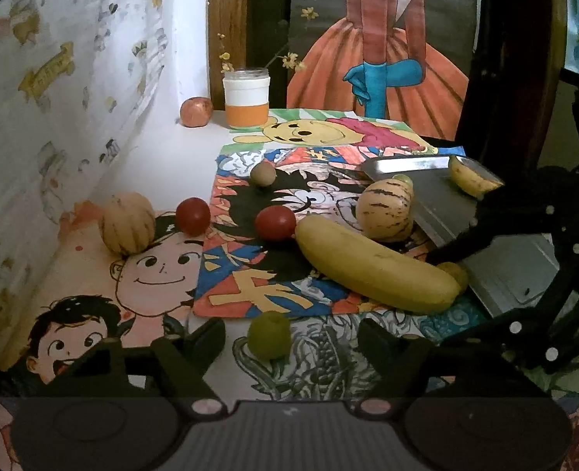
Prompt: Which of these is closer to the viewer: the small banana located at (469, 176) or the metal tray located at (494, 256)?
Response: metal tray

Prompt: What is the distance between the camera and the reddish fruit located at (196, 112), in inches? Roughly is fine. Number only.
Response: 19

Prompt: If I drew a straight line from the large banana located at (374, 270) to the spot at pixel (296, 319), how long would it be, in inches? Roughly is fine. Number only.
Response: 2

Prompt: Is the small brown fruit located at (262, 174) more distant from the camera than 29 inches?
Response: No.

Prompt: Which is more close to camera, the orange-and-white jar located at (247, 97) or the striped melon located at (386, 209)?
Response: striped melon

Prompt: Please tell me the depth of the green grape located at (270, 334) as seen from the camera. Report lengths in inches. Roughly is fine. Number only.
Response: 6

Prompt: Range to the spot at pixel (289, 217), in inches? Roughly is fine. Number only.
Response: 9

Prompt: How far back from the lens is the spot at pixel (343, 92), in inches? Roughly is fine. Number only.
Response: 30

